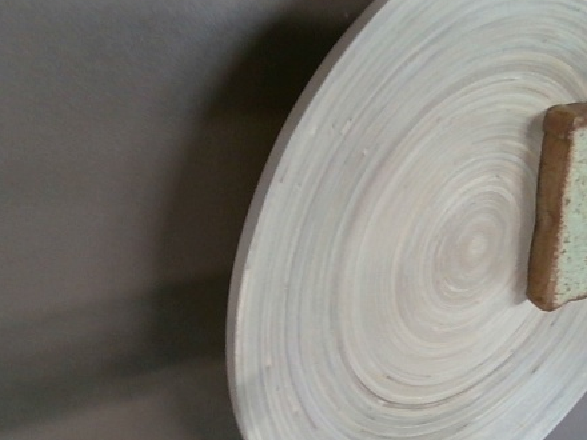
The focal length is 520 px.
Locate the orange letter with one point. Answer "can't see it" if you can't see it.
can't see it
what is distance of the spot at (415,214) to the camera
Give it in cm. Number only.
23.7
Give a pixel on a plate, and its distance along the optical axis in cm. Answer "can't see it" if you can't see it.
(419,312), 26.2 centimetres
